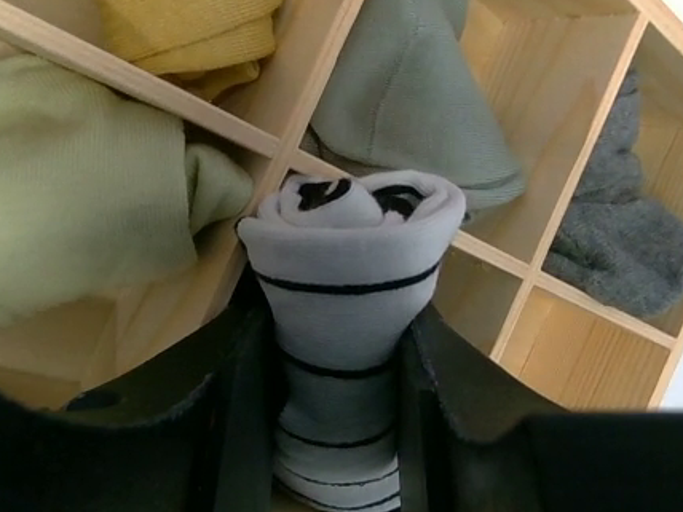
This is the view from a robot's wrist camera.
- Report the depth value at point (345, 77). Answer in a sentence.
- The distance from the camera to point (345, 77) is 13 centimeters.
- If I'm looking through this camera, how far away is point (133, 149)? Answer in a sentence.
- The z-distance from the camera to point (133, 149) is 11 centimeters.
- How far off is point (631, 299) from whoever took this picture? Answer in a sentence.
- The depth of point (631, 299) is 16 centimeters.
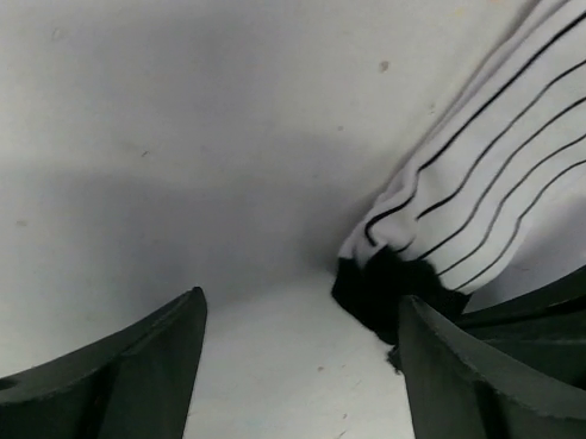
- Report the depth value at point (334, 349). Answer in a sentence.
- The distance from the camera to point (334, 349) is 20 centimeters.
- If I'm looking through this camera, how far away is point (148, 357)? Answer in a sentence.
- The z-distance from the camera to point (148, 357) is 10 centimeters.
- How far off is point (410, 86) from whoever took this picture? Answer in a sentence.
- The depth of point (410, 86) is 15 centimeters.
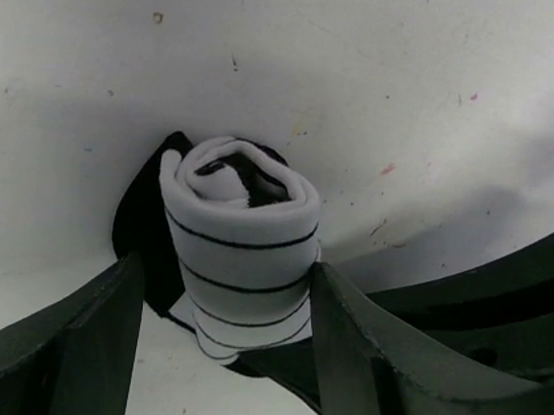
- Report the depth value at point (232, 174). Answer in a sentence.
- The distance from the camera to point (232, 174) is 15 centimeters.
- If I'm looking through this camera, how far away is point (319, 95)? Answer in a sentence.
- The z-distance from the camera to point (319, 95) is 17 centimeters.
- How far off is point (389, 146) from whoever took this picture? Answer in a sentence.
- The depth of point (389, 146) is 19 centimeters.
